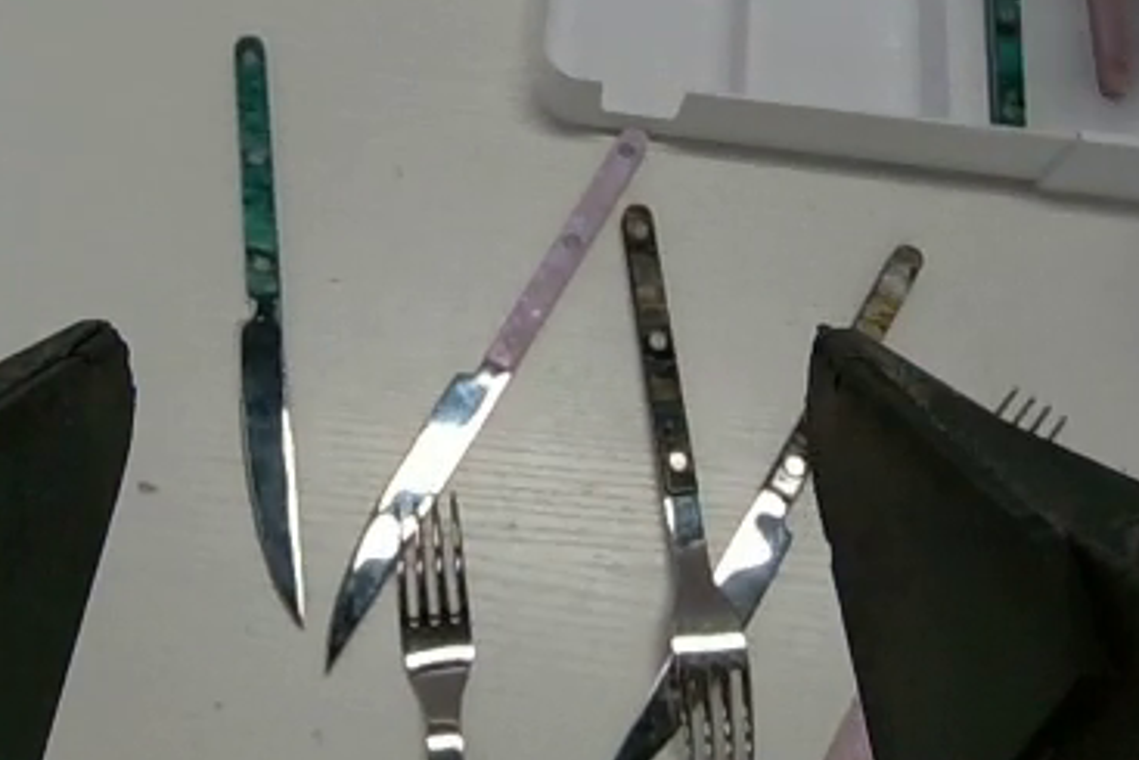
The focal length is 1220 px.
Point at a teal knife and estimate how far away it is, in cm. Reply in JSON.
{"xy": [265, 317], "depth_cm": 45.8}
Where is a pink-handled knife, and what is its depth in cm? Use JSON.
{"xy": [550, 280], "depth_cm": 46.8}
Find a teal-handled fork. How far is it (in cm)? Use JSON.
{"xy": [436, 718], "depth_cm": 40.3}
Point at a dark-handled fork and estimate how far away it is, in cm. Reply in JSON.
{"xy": [671, 500], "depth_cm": 43.3}
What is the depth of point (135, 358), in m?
0.454
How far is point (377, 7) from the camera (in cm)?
52.1
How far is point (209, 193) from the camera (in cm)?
48.3
